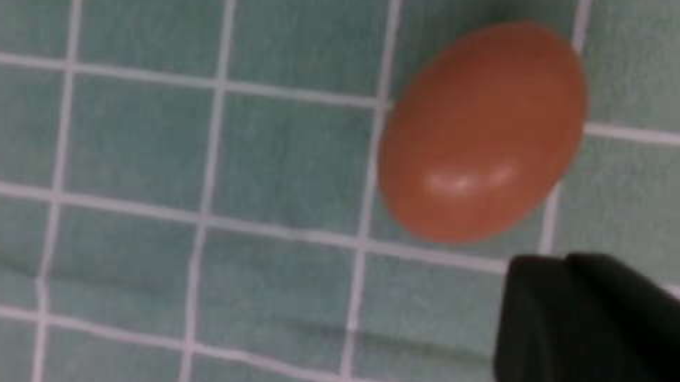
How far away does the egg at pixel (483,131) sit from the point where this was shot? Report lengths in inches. I'd say 8.5 inches.
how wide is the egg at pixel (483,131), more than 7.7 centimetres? No.
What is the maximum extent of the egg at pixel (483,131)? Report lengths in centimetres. Roughly 6.5 centimetres at its longest.
